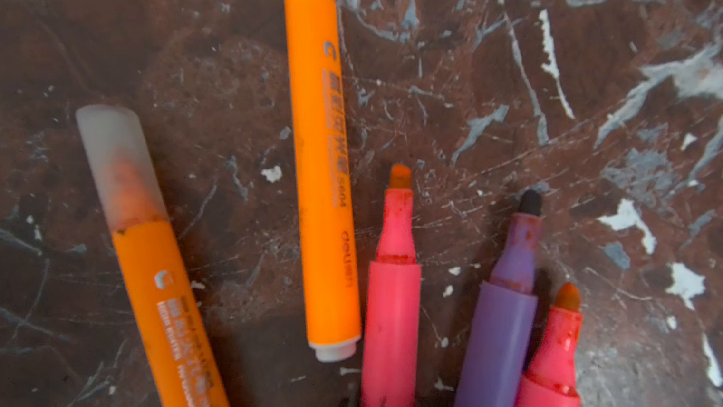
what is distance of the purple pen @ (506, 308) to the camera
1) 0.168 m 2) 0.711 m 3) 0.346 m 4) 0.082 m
4
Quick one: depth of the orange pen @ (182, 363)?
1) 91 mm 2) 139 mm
1
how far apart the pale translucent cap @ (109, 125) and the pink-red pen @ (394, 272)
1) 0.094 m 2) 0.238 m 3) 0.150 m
1
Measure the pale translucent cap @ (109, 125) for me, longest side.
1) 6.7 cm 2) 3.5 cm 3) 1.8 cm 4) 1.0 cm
2
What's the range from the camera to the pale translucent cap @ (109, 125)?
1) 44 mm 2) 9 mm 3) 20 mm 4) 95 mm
4
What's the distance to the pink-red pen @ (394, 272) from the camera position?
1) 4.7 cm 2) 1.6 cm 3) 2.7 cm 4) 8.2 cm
4
